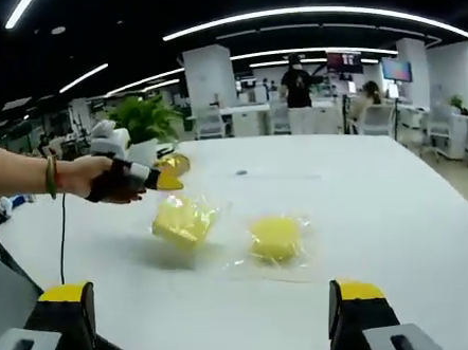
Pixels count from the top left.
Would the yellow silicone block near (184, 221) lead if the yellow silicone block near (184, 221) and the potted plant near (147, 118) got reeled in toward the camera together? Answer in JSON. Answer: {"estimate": "yes"}
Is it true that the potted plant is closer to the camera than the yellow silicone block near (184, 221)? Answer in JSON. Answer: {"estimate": "no"}
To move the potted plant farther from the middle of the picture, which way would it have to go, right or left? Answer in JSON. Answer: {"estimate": "left"}
